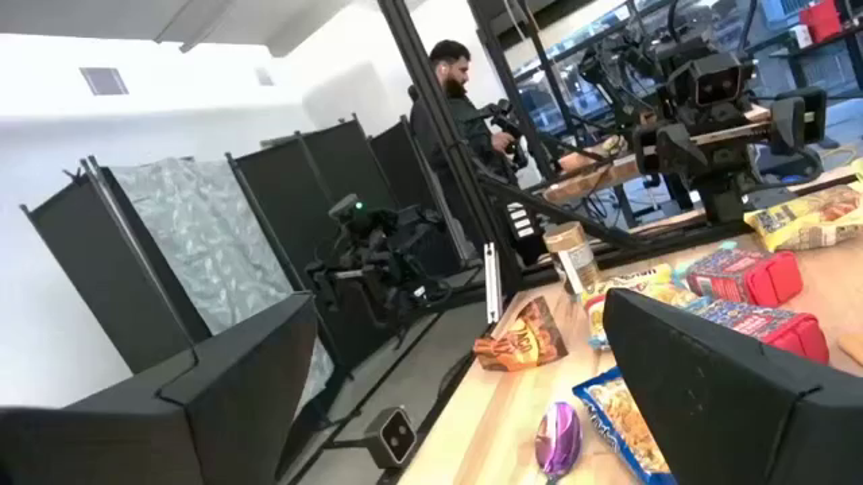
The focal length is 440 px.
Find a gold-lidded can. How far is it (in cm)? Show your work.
Pixel: (568, 244)
Edges: (555, 268), (591, 252)
Span in the image = sqrt((591 - 555)**2 + (268 - 252)**2) = 39 px
Actual span ~ 5.6 cm
Distance from the camera = focal length * actual span / span in the image = 440 * 5.6 / 39 = 63.2 cm
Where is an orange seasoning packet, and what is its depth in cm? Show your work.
Pixel: (529, 348)
Edges: (479, 359), (555, 325)
Span in the image = sqrt((555 - 479)**2 + (359 - 325)**2) = 83 px
Actual span ~ 10.9 cm
Distance from the camera = focal length * actual span / span in the image = 440 * 10.9 / 83 = 57.8 cm
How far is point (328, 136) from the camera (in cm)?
339.4
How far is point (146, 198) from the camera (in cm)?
246.6
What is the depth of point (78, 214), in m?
2.261
